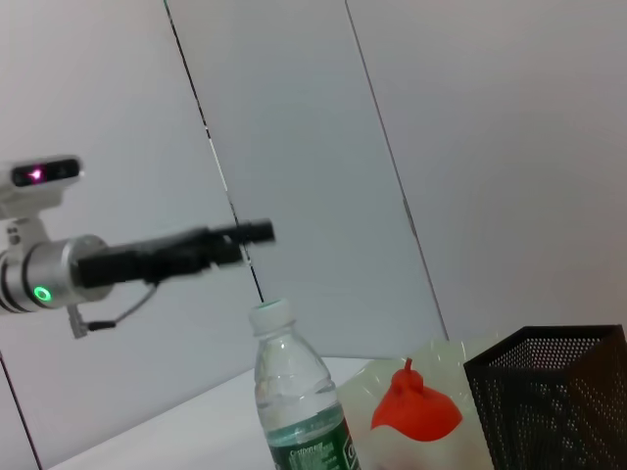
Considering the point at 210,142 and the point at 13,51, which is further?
the point at 210,142

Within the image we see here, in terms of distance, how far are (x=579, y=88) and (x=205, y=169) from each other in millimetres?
645

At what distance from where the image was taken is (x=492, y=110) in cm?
59.5

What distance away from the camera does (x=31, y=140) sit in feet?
2.854

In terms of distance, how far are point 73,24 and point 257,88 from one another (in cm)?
30.5

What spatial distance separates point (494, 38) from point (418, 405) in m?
0.350

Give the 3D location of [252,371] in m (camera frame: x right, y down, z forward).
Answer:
(-0.113, 0.227, 0.996)

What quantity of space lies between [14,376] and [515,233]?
0.691 meters

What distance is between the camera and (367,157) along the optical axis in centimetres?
74.7

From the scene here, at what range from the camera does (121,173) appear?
93.4cm

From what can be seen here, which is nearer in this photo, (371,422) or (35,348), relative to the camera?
(371,422)

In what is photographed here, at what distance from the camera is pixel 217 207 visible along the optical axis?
1016 mm

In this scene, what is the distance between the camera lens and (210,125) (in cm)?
101.2

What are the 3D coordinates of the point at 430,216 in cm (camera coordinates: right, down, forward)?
(13.0, -2.3, 69.6)

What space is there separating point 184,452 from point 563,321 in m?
0.453

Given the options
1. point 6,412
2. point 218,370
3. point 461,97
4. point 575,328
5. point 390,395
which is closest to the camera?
point 575,328

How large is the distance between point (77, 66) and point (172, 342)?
0.452 meters

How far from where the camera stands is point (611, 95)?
0.507 meters

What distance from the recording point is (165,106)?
985 millimetres

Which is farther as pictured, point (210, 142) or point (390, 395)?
point (210, 142)

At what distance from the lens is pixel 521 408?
0.353 metres

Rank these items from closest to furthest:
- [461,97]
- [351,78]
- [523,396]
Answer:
[523,396] → [461,97] → [351,78]

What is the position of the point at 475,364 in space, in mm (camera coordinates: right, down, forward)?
(99, 81, 378)
